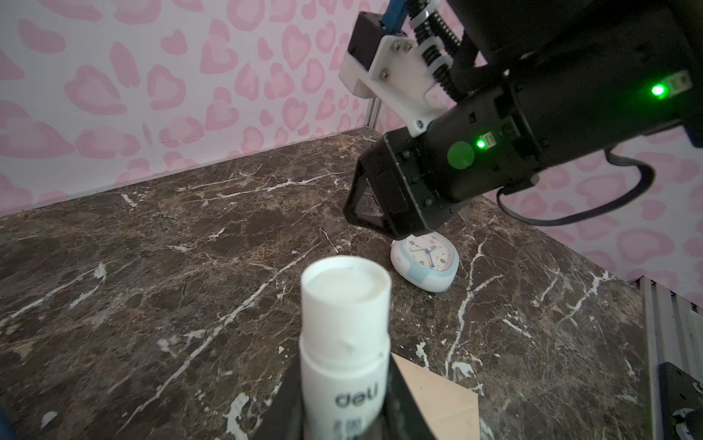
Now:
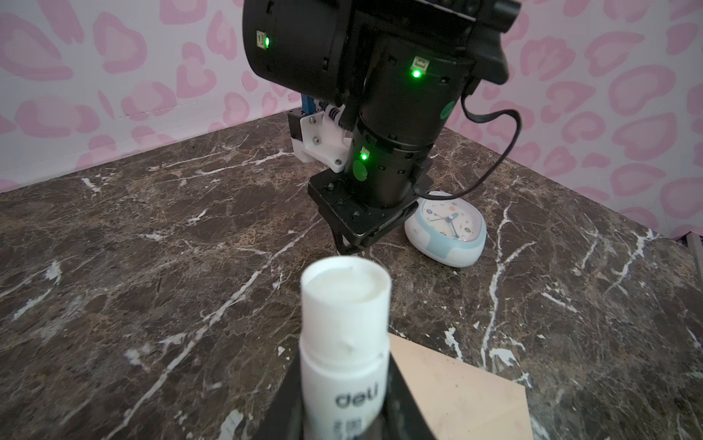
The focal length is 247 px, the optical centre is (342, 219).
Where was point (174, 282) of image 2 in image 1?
[196, 288]
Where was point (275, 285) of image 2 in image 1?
[278, 296]
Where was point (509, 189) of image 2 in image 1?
[485, 227]
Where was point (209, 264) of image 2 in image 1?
[225, 274]
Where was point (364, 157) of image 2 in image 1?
moved
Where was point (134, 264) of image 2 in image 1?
[164, 270]
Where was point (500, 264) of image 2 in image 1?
[470, 292]
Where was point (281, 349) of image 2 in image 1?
[281, 348]
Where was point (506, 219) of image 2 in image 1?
[480, 253]
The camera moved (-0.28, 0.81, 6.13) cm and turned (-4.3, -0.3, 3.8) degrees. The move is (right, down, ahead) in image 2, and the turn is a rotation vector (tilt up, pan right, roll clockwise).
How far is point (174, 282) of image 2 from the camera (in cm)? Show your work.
In image 1: (196, 288)
Lens distortion: small
With the camera's turn undone = (196, 288) rotated by (4.3, 0.3, -3.8) degrees = (205, 277)
Shift in x = 205 - 174 = 31 px
Pixels from centre = 205 - 342 = -137 px
Depth = (focal length * move right - pixels from centre * move ahead) / shift = (247 * (-0.28) - (-137) * 6.13) / 31 = (-69.16 - (-839.81)) / 31 = 770.65 / 31 = 24.9 cm
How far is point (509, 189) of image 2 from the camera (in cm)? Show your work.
In image 1: (485, 227)
Lens distortion: small
With the camera's turn undone = (485, 227) rotated by (4.3, 0.3, -3.8) degrees = (487, 199)
Shift in x = 487 - 509 = -22 px
Pixels from centre = 487 - 342 = 145 px
Depth = (focal length * move right - pixels from centre * move ahead) / shift = (247 * (-0.28) - 145 * 6.13) / (-22) = (-69.16 - 888.85) / (-22) = -958.01 / (-22) = 43.5 cm
